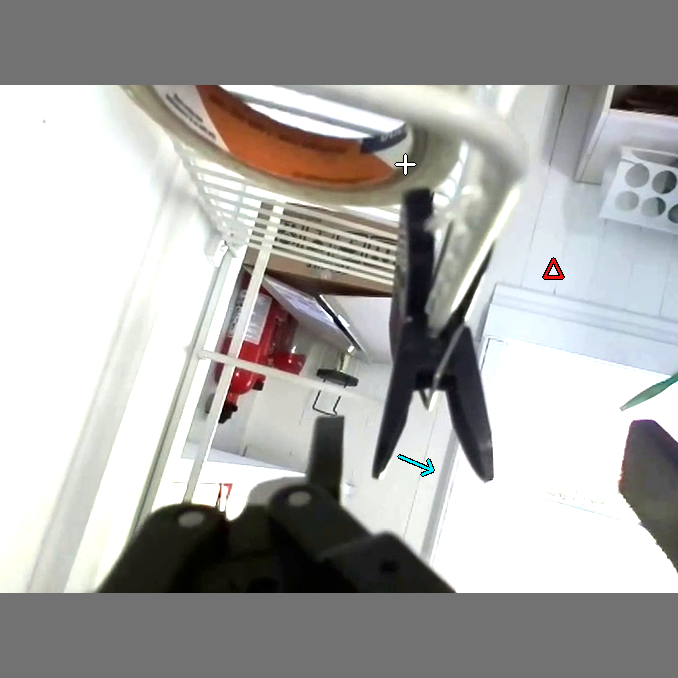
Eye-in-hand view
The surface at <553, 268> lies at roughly 154.0 centimeters from the camera.
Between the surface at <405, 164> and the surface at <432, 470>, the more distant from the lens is the surface at <432, 470>.
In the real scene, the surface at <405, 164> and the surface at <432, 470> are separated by 130.1 centimeters, point to point.
